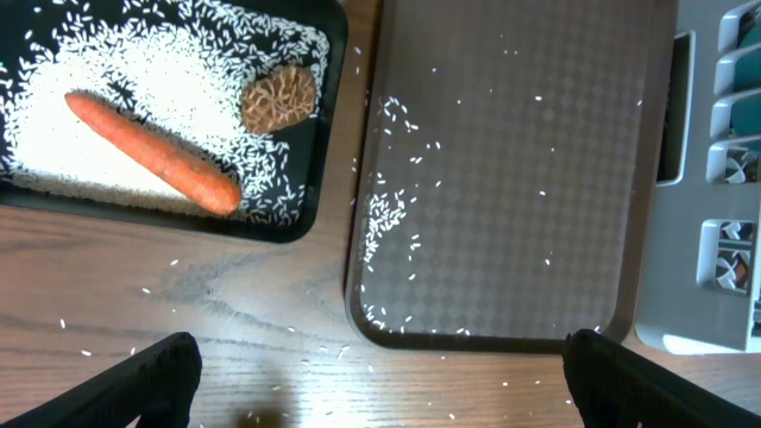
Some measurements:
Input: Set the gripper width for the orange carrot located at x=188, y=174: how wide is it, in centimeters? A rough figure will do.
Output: My estimate is 2 cm.
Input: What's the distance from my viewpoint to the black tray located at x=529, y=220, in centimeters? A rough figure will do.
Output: Approximately 37 cm.
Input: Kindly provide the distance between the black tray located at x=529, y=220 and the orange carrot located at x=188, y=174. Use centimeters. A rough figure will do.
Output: Around 30 cm, point to point.
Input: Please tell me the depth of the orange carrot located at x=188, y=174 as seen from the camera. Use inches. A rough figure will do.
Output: Close to 11 in.
